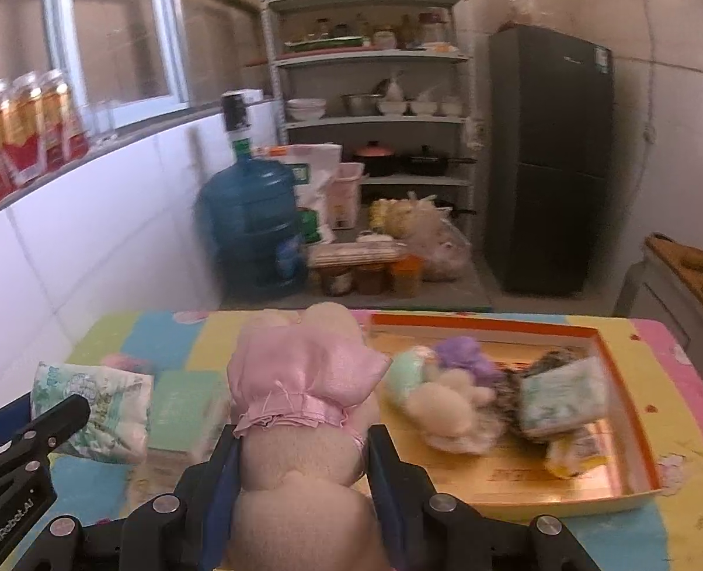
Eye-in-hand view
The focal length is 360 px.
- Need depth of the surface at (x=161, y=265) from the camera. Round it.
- Measured from the camera, the surface at (x=161, y=265) is 74 centimeters away.
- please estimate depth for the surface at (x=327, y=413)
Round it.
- From the viewpoint of this photo, the surface at (x=327, y=413) is 10 centimeters away.
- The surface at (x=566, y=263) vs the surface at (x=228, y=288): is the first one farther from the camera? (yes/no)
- yes
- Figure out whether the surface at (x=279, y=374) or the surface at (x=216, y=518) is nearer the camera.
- In this photo, of the surface at (x=216, y=518) and the surface at (x=279, y=374), the one closer to the camera is the surface at (x=216, y=518).
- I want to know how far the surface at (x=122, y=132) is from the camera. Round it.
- The surface at (x=122, y=132) sits 62 centimeters from the camera.
